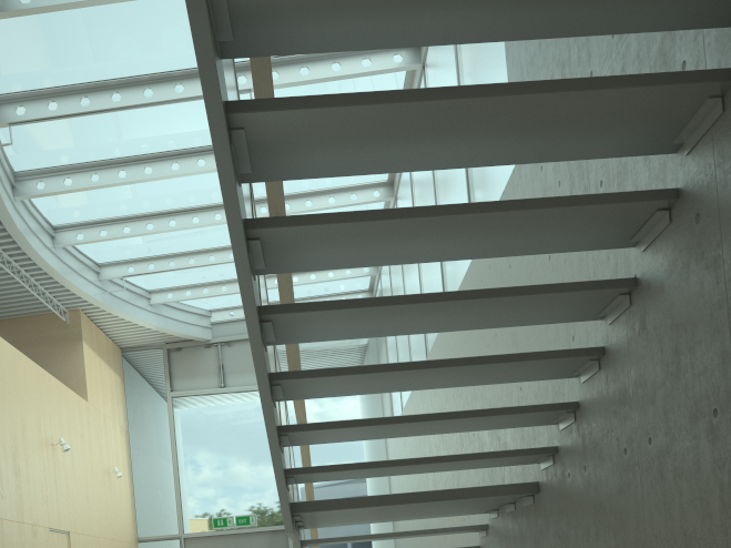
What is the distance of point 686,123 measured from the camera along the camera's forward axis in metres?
3.35

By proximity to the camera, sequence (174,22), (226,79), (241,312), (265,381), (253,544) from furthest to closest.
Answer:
(241,312)
(253,544)
(174,22)
(265,381)
(226,79)

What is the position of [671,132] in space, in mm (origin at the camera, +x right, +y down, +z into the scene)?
(1011, -440, 3404)

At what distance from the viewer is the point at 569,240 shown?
383 cm

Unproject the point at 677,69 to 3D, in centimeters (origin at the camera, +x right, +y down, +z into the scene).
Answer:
(106, -66, 357)

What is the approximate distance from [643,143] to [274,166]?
1246 millimetres

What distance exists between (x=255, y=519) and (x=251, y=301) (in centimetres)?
1395

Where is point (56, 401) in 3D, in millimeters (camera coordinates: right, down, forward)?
(-4119, 1634, 12652)

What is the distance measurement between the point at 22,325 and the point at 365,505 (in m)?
10.7

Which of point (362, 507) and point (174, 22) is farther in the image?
point (174, 22)

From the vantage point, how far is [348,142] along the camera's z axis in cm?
325

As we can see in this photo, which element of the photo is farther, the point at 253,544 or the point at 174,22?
the point at 253,544

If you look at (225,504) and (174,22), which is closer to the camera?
(174,22)

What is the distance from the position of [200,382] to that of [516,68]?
12.7m

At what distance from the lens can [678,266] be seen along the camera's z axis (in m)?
3.51

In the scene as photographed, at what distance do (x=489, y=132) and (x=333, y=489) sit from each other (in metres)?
14.5

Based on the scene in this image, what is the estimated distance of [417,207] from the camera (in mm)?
3469

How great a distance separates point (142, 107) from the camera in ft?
32.3

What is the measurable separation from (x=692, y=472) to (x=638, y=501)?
0.61m

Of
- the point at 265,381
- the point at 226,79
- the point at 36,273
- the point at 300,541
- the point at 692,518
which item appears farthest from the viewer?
the point at 36,273

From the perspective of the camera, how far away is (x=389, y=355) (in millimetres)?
15762

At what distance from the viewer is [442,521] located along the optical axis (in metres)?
10.1

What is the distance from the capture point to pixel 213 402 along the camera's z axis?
57.6 feet
